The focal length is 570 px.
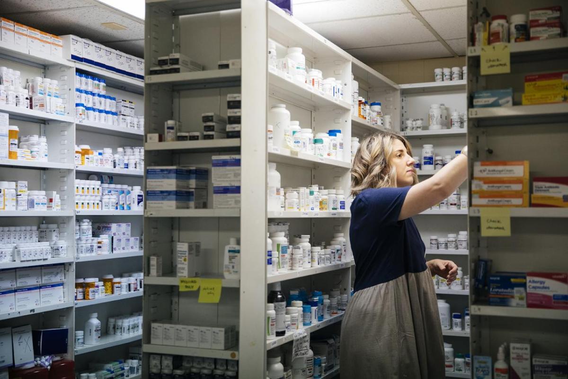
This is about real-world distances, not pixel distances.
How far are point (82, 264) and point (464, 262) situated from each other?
3.91 m

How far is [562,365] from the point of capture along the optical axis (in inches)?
93.1

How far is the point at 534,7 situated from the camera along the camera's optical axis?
2627 mm

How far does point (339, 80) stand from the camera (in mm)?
4504

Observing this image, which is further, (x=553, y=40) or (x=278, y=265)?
(x=278, y=265)

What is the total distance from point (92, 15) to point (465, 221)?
13.5 ft

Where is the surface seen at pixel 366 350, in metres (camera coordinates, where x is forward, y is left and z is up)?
(3.14, -0.45, -0.88)

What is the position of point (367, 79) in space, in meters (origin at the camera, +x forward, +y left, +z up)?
(5.74, -0.84, 1.10)

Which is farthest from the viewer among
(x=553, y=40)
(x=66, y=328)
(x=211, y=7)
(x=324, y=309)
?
(x=66, y=328)

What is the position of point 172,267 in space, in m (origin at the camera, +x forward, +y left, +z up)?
(3.40, 0.66, -0.47)

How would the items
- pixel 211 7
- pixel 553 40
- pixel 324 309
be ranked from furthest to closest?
pixel 324 309 > pixel 211 7 > pixel 553 40

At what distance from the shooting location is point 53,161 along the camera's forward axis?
523 cm

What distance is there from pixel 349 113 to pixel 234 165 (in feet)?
5.51

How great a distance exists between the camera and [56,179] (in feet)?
17.1

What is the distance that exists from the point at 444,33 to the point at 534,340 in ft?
11.6

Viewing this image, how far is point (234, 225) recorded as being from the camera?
3283 mm

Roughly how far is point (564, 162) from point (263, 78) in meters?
1.54

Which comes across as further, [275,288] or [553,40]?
[275,288]

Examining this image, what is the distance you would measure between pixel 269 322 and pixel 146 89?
1.50m

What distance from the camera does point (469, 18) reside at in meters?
2.54

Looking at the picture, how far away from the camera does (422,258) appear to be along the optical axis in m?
3.45

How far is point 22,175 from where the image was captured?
16.7 ft

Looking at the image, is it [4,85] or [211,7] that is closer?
[211,7]
